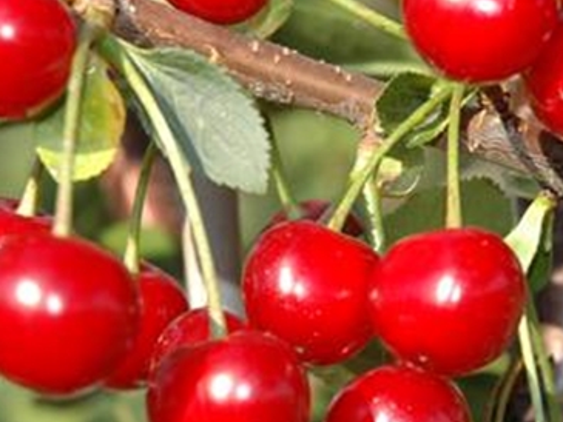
Measured along its longest side, the cherry stem seen at [181, 179] is about 4.1 centimeters.
In camera coordinates, the red cherry seen at [229, 408] has a depth of 42.7 centimeters.
